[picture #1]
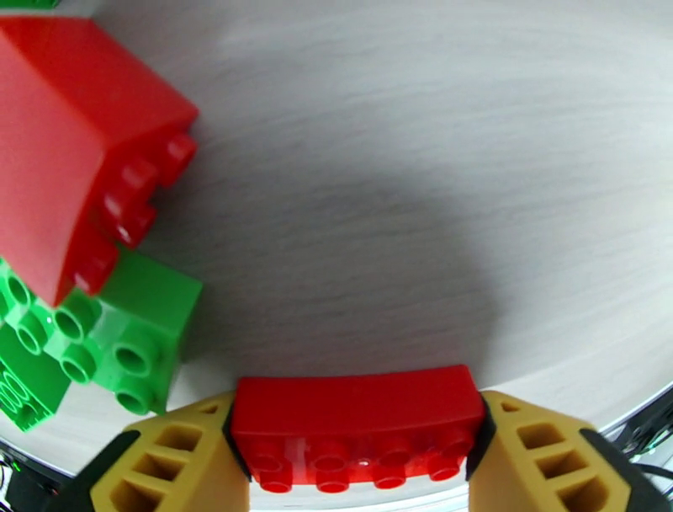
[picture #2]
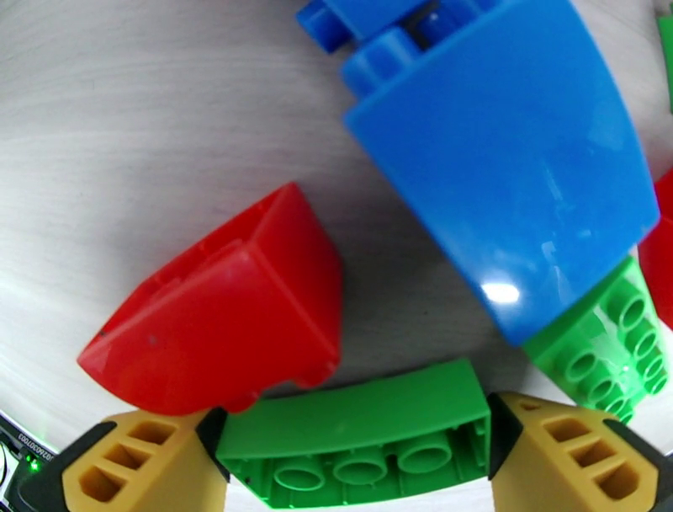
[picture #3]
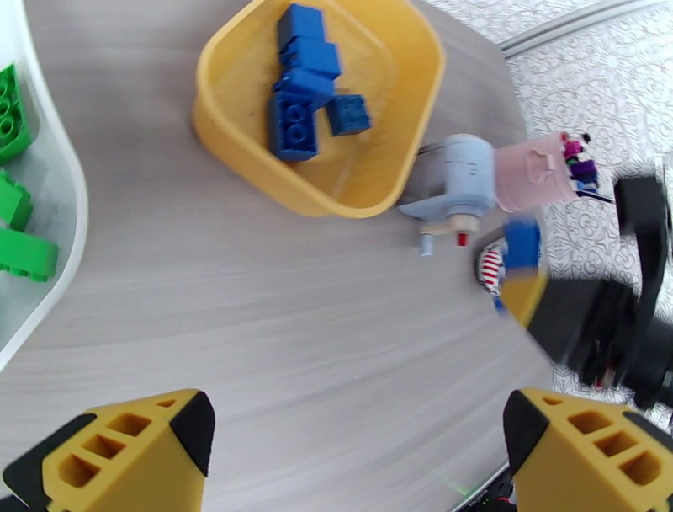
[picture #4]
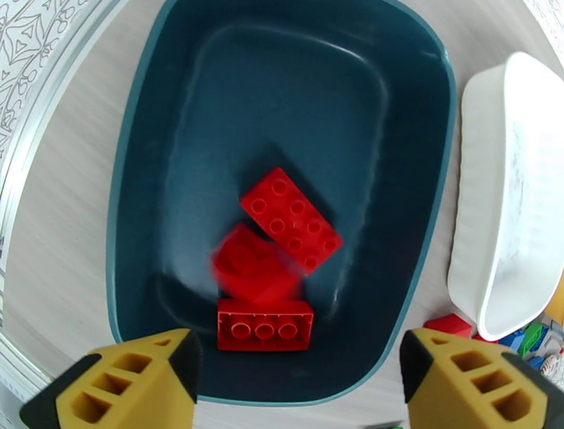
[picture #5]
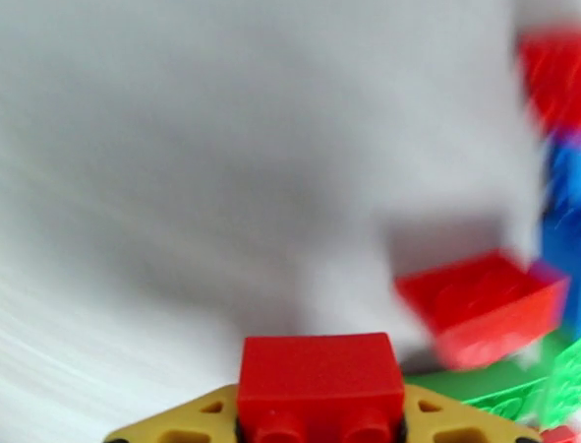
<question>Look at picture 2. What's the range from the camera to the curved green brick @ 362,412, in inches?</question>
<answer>Approx. 2.9 in.</answer>
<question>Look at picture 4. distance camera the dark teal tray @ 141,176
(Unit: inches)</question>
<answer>Approx. 5.5 in.</answer>
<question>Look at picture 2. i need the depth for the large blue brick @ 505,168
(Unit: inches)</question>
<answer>Approx. 1.4 in.</answer>
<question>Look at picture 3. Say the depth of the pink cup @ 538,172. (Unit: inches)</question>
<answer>Approx. 14.7 in.</answer>
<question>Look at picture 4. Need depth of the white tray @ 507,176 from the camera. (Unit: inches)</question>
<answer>Approx. 6.4 in.</answer>
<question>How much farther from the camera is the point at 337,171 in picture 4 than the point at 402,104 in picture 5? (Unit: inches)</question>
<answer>3.5 in.</answer>
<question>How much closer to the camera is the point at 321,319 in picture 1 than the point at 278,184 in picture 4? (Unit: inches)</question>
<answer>3.8 in.</answer>
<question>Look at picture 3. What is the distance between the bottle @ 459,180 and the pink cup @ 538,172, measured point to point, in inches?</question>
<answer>Approx. 6.9 in.</answer>
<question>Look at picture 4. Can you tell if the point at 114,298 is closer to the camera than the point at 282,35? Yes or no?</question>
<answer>Yes.</answer>
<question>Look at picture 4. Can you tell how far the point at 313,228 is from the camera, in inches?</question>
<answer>Approx. 7.1 in.</answer>
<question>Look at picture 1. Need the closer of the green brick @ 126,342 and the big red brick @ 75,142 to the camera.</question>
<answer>The big red brick.</answer>
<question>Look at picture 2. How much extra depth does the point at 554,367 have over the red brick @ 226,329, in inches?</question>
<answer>Approx. 0.8 in.</answer>
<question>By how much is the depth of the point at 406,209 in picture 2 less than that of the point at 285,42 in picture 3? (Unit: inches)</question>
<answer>7.1 in.</answer>
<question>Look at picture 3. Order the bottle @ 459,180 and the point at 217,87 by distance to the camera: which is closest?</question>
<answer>The point at 217,87.</answer>
